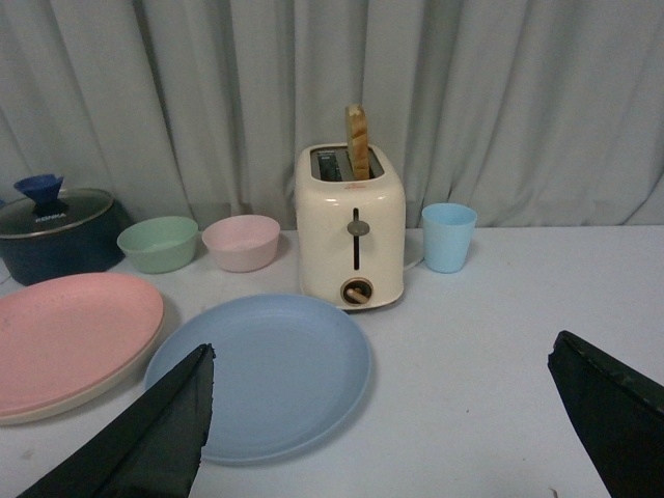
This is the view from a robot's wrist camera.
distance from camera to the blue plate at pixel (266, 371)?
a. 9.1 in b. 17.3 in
b. 17.3 in
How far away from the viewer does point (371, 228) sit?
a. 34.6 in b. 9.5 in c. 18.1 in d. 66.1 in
c. 18.1 in
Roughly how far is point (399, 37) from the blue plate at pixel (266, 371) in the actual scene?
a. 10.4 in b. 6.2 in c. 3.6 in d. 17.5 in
d. 17.5 in
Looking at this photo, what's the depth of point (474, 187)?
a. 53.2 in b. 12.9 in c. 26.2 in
c. 26.2 in
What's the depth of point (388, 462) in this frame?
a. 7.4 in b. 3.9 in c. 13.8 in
c. 13.8 in
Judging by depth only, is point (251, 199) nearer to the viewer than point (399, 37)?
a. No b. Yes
a. No
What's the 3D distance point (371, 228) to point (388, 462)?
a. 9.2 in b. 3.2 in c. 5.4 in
a. 9.2 in
